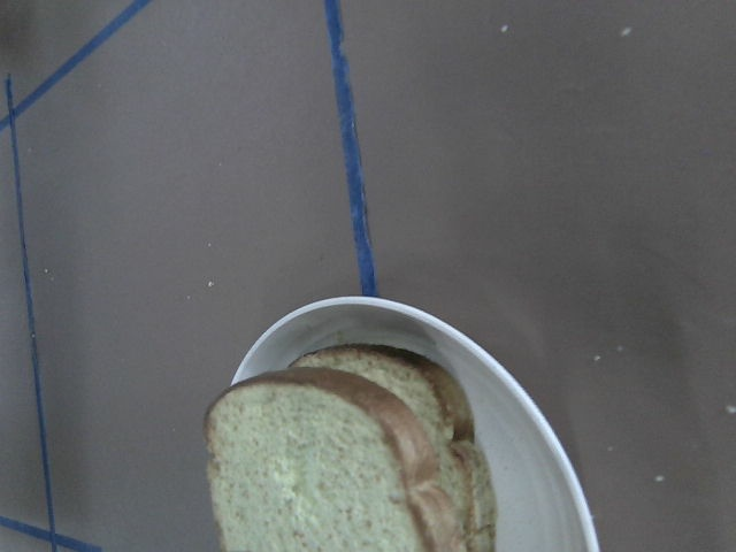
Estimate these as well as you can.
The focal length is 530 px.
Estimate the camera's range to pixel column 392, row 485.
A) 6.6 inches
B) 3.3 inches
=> A)
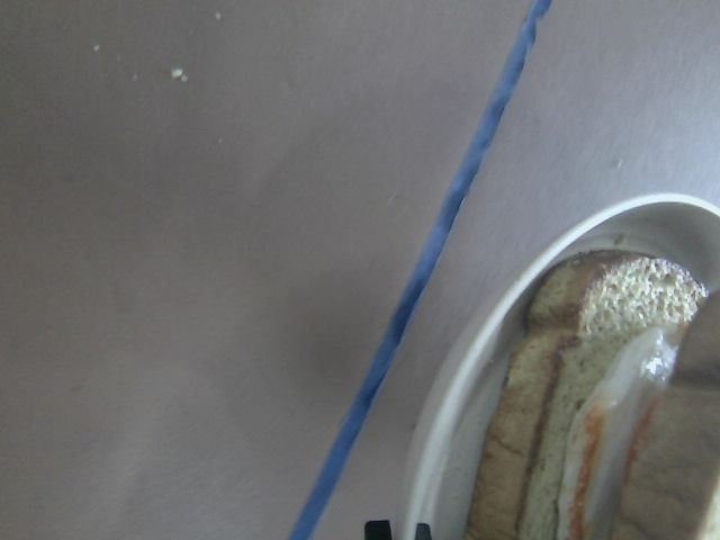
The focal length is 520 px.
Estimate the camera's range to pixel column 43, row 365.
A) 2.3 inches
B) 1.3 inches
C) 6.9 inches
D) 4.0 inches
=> C)
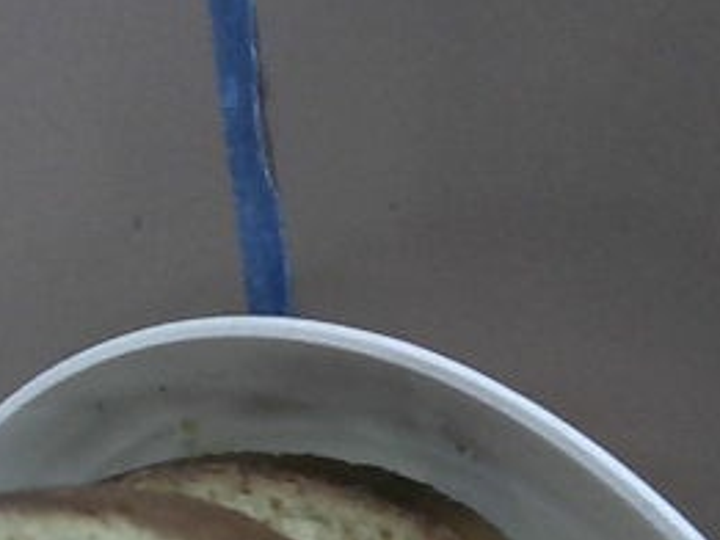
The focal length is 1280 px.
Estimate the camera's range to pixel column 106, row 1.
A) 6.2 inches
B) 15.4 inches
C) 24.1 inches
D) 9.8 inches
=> D)
